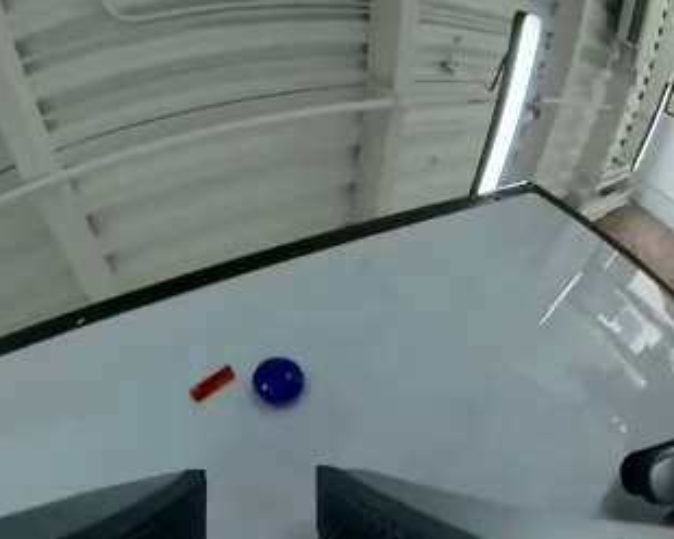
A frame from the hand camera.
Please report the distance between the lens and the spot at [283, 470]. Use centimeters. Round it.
It's about 14 cm away.
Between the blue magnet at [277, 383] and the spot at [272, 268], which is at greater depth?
My answer is the spot at [272, 268].
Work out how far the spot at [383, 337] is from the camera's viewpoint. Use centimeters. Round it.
I'd estimate 21 cm.
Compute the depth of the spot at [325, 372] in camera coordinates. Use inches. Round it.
Maybe 7 in.
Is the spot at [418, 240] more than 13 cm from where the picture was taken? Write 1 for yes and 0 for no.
1
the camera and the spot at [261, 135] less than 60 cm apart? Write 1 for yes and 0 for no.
0
